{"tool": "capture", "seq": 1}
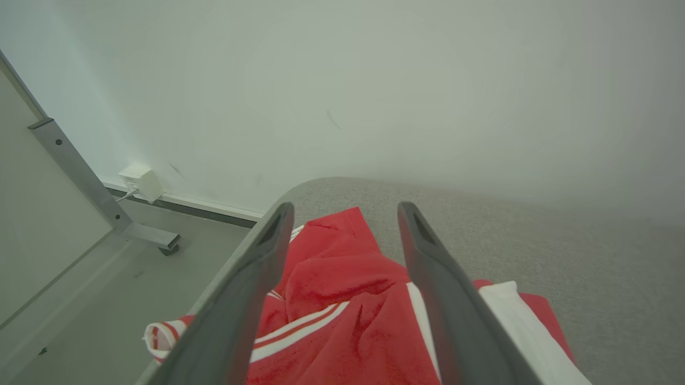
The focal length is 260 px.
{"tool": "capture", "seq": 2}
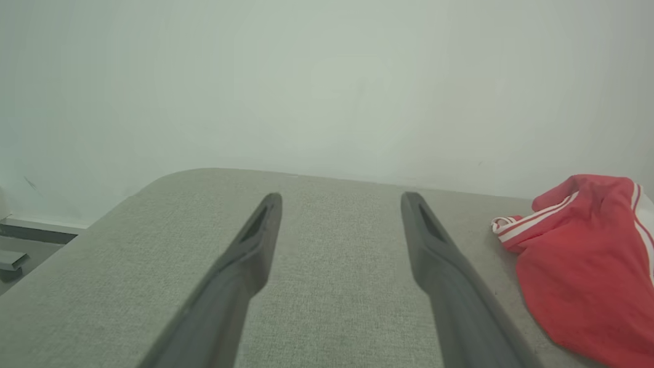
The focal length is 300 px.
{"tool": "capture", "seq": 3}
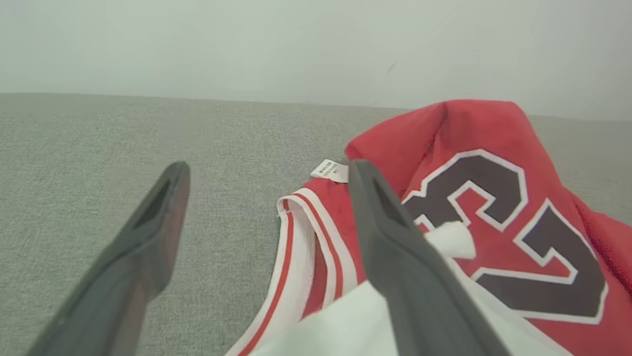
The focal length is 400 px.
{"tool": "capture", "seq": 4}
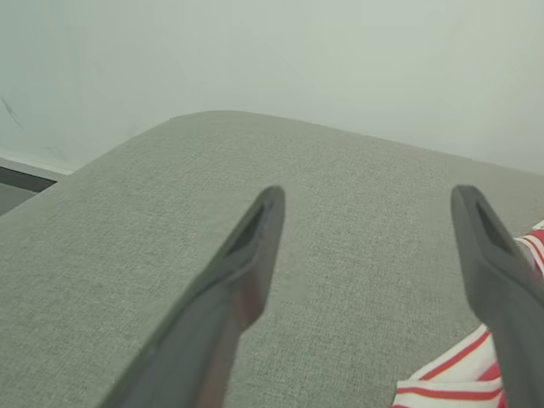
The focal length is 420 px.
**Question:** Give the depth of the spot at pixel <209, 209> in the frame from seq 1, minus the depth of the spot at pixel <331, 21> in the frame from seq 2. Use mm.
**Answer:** 190 millimetres.

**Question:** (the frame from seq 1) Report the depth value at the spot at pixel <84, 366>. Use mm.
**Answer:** 505 millimetres.

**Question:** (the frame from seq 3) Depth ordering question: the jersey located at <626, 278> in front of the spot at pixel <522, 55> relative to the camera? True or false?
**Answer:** True.

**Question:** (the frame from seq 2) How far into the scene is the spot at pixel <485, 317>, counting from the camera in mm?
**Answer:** 62 millimetres.

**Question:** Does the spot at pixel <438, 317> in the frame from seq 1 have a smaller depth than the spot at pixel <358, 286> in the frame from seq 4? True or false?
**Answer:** True.

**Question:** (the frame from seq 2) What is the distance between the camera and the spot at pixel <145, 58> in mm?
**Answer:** 594 millimetres.

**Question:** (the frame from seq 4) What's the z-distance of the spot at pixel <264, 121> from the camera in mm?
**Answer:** 516 millimetres.

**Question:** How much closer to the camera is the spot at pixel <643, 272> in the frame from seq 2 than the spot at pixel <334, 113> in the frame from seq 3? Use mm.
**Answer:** 210 millimetres.

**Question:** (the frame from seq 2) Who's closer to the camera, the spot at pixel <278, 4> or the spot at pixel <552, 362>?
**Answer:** The spot at pixel <552, 362>.

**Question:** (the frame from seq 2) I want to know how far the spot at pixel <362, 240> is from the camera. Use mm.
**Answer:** 326 millimetres.

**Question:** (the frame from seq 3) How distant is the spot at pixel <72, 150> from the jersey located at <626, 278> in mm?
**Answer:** 361 millimetres.

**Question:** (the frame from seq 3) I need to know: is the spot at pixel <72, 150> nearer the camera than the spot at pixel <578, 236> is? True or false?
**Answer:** False.

